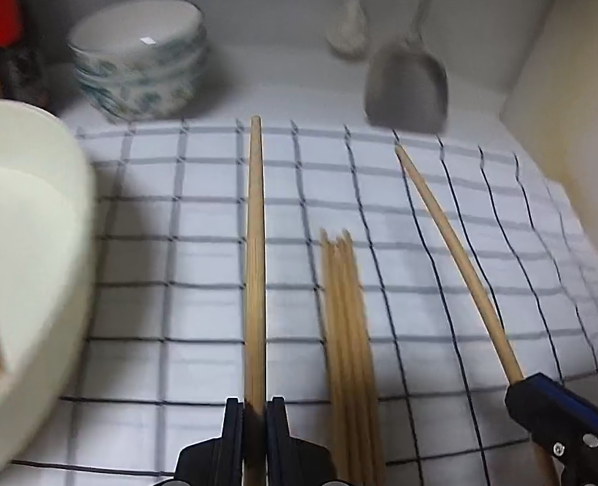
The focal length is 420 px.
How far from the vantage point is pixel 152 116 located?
0.34 meters

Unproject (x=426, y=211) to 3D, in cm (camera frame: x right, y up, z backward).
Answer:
(10.8, 2.8, -34.5)

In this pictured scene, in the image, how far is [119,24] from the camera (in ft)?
1.06

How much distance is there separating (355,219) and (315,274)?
0.07 m

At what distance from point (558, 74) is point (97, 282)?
53.3 centimetres

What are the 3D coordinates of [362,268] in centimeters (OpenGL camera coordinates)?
(4.4, -1.7, -29.1)

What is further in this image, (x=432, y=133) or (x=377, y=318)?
(x=432, y=133)

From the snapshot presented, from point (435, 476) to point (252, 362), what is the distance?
0.15m

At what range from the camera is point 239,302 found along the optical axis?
0.26 m

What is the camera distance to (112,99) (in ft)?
1.02

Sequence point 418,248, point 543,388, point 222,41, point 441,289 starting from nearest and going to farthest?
point 543,388, point 441,289, point 418,248, point 222,41

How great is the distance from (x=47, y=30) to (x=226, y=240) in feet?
1.03

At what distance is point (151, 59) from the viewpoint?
29.3 cm

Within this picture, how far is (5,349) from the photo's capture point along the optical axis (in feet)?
0.59

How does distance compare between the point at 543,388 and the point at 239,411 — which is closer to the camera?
the point at 239,411

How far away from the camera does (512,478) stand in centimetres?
20.7

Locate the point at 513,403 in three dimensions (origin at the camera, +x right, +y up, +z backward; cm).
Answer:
(9.3, -6.3, -15.2)

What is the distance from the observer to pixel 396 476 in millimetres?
199

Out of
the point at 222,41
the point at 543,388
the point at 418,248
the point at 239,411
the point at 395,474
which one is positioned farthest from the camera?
the point at 222,41

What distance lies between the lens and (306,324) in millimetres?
253

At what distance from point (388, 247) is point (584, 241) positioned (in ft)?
0.84

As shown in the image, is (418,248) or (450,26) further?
(450,26)

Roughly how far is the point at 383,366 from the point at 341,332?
33 mm
